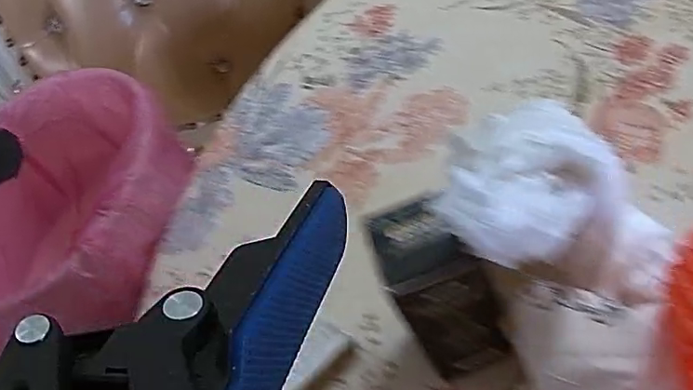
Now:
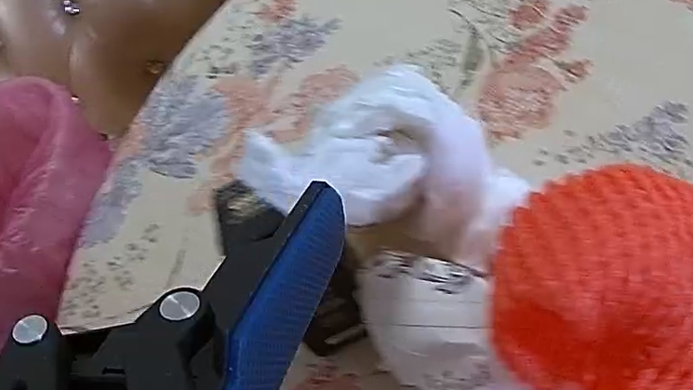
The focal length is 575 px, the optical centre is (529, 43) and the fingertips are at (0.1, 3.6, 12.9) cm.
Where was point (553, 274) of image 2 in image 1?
out of view
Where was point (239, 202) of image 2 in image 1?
[401, 231]
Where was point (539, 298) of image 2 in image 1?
out of view
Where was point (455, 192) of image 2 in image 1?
[606, 228]
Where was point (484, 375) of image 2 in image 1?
out of view
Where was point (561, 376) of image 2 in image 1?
out of view
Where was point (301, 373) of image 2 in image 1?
out of view
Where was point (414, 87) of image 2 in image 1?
[572, 126]
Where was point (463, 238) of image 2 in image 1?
[603, 271]
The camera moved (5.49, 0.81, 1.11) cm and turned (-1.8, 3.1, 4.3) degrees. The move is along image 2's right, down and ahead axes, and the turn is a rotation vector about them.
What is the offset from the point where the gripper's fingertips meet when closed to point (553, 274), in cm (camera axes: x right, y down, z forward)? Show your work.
Match in image 1: out of view, so can't triangulate
Estimated depth ≈ 16.1 cm
Right of the camera ≈ 0.7 cm
Down from the camera ≈ 6.8 cm
Offset = (right, down, depth) − fingertips = (0.7, 6.8, 16.1) − (0.1, 3.6, 12.9) = (0.6, 3.2, 3.2) cm
Is that point where the fingertips would close? no
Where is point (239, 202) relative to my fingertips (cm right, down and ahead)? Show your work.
Match in image 1: (401, 231)
Lens distortion: too large to triangulate
Estimated depth ≈ 19.1 cm
Right of the camera ≈ -10.9 cm
Down from the camera ≈ 6.0 cm
Offset = (right, down, depth) − fingertips = (-10.9, 6.0, 19.1) − (0.1, 3.6, 12.9) = (-11.0, 2.4, 6.2) cm
Is that point where the fingertips would close? no
